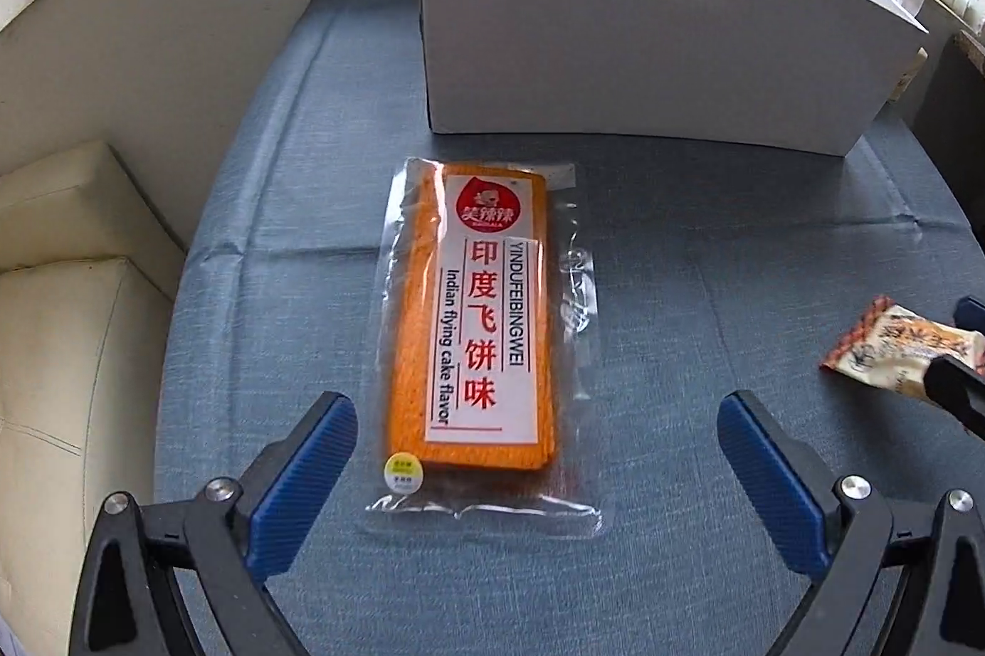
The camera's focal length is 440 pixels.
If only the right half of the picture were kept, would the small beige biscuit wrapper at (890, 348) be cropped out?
No
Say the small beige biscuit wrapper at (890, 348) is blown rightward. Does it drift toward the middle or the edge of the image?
The edge
